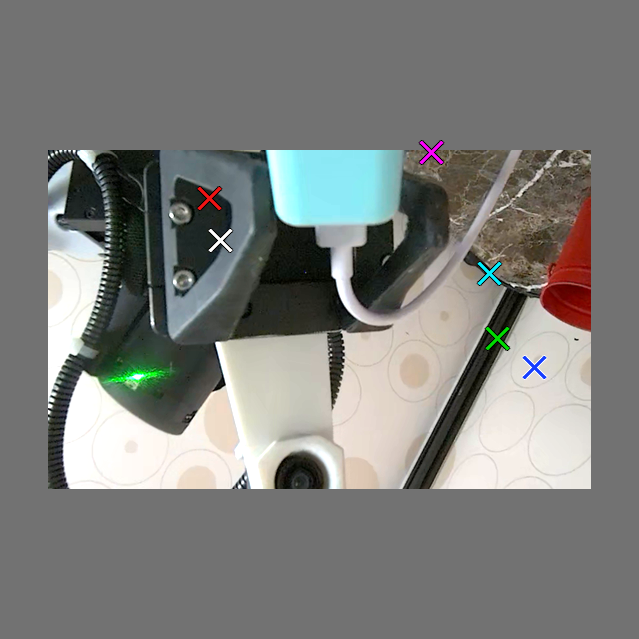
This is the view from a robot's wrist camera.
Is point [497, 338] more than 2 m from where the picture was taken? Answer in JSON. {"result": false}
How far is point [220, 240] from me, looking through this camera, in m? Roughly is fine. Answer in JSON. {"result_m": 0.15}
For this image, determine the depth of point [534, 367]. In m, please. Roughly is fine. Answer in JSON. {"result_m": 0.71}
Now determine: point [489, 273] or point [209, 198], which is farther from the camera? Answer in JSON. {"result": "point [489, 273]"}
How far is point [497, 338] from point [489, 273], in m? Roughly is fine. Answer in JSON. {"result_m": 0.11}
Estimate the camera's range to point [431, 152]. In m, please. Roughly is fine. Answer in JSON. {"result_m": 0.58}
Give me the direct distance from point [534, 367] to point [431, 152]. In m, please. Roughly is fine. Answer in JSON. {"result_m": 0.37}
